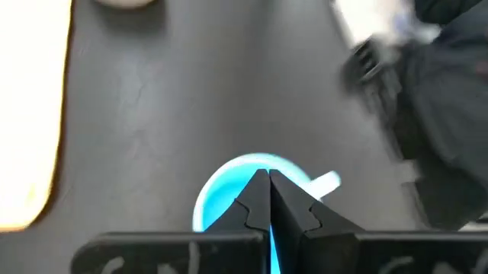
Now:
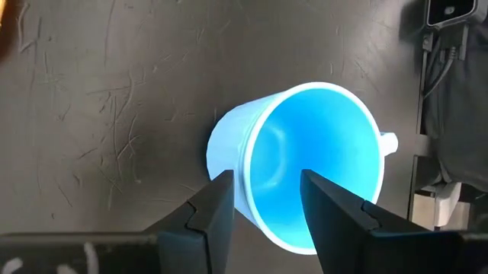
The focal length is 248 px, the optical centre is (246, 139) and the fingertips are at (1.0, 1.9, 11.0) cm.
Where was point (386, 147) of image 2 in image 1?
[317, 189]
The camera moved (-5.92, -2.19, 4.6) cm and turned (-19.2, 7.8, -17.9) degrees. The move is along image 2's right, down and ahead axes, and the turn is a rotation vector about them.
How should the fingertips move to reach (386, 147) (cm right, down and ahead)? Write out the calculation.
Match in image 1: (317, 189)
Lens distortion: small
Corrected for the turn = (317, 189) rotated by (19.2, -7.8, 17.9) degrees = (276, 119)
Disparity in x = 276 - 386 = -110 px
Pixels from centre = 276 - 246 = 30 px
Depth = (focal length * move right - pixels from centre * move ahead) / disparity = (248 * (-5.92) - 30 * 4.6) / (-110) = (-1468.16 - 138) / (-110) = -1606.16 / (-110) = 14.6 cm
Right of the camera = (x - centre x) * depth / focal length = (386 - 246) * 14.6 / 248 = 8.2 cm
Down from the camera = (y - centre y) * depth / focal length = (147 - 139) * 14.6 / 248 = 0.5 cm
From the fingertips = (right, down, depth) - fingertips = (8.2, 0.5, 14.6) - (1.0, 1.9, 11.0) = (7.2, -1.4, 3.6) cm
Would closing now pinch that exact spot? no
